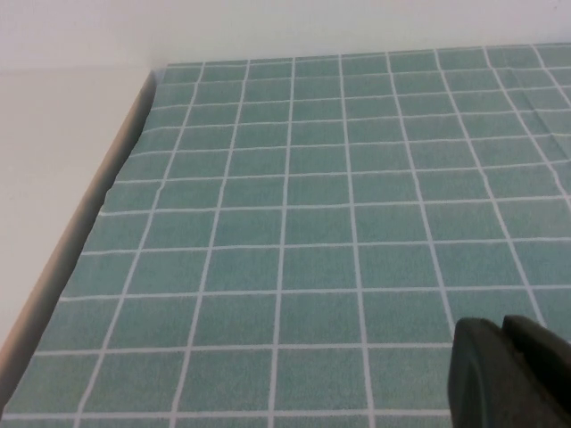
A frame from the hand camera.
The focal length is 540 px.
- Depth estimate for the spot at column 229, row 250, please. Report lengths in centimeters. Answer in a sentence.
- The depth is 35.2 cm.
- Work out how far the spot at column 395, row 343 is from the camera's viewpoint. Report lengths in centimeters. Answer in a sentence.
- Its depth is about 28.7 cm.
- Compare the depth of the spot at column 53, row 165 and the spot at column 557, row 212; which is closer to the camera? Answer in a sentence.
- The spot at column 557, row 212 is closest.
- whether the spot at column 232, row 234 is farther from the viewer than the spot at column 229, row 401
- Yes
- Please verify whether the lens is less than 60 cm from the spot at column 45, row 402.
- Yes
